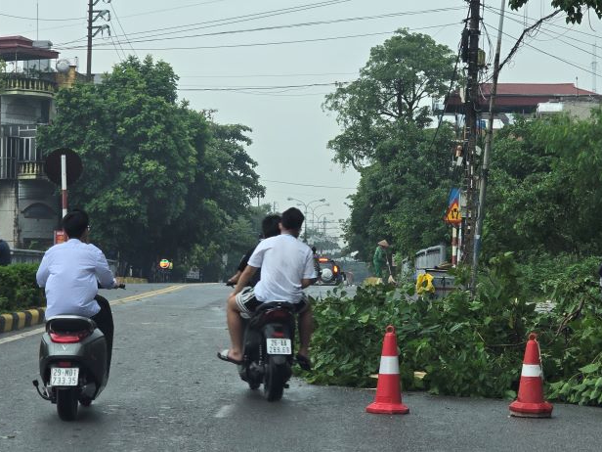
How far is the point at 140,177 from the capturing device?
5473 centimetres

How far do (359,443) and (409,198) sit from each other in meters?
47.6

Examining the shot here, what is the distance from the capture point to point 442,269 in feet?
77.5

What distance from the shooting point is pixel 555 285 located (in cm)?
1154

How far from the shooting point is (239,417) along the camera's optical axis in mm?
8500

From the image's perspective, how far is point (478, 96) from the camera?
90.8 feet

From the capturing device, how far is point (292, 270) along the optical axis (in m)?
9.69

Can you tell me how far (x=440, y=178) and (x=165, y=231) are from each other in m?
15.0

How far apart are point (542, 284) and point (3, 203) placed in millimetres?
54024

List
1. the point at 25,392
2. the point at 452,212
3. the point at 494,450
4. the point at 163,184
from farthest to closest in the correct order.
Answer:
the point at 163,184
the point at 452,212
the point at 25,392
the point at 494,450

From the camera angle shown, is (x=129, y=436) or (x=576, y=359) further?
(x=576, y=359)

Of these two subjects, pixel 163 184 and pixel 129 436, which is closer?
pixel 129 436

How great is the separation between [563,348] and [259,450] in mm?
4344

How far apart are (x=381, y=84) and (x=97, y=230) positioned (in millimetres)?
18706

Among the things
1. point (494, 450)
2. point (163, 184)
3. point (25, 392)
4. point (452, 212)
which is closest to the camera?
point (494, 450)

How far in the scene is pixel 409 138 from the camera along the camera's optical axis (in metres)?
56.3

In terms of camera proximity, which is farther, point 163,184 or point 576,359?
point 163,184

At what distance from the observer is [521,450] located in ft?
23.8

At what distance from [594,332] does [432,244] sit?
136ft

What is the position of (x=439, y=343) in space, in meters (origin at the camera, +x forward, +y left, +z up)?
(10.72, -1.28, -1.09)

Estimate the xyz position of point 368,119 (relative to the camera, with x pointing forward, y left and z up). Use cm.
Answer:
(6492, -379, 592)

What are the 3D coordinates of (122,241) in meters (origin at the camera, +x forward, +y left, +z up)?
(55.85, 8.51, -0.72)

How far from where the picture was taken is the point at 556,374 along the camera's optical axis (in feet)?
34.4
